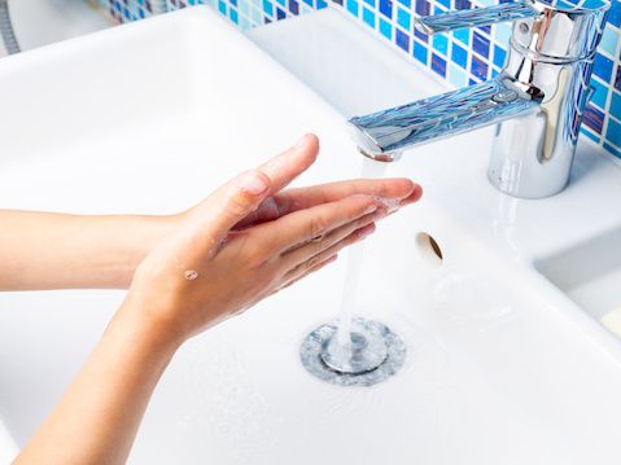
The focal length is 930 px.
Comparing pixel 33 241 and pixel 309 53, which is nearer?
pixel 33 241

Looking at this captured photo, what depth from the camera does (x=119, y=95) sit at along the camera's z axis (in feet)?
3.03

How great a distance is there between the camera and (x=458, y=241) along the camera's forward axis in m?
0.70

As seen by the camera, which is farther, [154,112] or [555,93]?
[154,112]

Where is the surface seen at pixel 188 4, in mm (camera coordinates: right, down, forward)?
(-164, -306, 1244)

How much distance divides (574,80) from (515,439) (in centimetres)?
26

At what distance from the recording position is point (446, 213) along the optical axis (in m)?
0.71

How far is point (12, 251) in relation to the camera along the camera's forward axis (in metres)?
0.68

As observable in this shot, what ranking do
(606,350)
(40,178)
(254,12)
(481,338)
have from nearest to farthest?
(606,350), (481,338), (40,178), (254,12)

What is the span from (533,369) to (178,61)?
496 millimetres

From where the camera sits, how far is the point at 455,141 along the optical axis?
798 mm

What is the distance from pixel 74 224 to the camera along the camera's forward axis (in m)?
0.69

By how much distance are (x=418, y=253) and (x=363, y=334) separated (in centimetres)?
8

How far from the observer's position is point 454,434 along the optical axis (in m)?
0.66

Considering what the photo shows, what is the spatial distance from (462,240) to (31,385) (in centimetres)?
34

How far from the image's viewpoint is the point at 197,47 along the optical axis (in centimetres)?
95

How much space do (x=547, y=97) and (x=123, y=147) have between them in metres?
0.43

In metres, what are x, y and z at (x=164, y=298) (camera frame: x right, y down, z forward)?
(-0.09, 0.04, 0.56)

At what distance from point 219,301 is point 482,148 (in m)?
0.31

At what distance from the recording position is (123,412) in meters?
0.54

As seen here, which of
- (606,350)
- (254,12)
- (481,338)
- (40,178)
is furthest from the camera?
(254,12)

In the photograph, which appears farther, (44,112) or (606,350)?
(44,112)

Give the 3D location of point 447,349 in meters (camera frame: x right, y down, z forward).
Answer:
(0.11, 0.09, 0.73)
